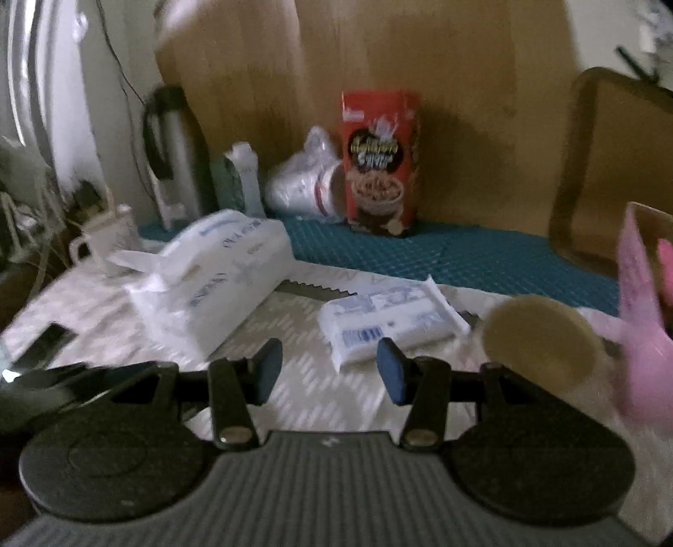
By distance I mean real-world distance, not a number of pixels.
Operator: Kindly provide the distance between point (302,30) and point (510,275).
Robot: 46.2 cm
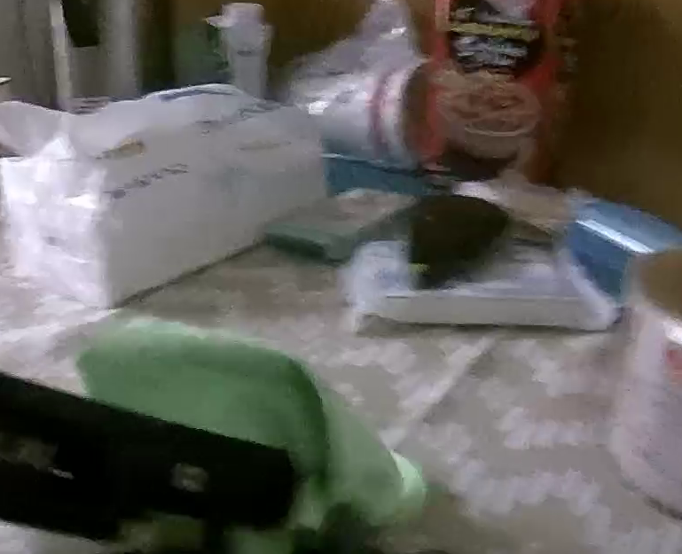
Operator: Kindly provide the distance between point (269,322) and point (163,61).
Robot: 40.9 cm
